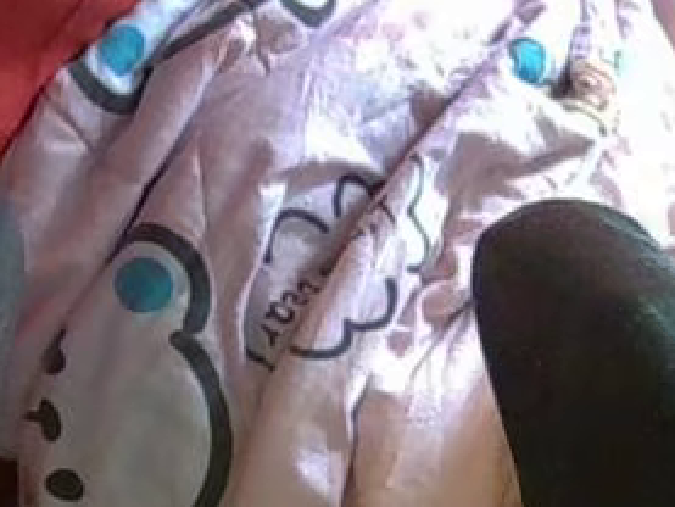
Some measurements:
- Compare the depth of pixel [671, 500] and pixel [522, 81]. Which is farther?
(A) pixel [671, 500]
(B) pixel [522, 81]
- (B) pixel [522, 81]
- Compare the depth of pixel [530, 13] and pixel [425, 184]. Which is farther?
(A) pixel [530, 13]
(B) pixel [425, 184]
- (A) pixel [530, 13]
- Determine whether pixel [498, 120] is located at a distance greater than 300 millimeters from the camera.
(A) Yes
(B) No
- (A) Yes
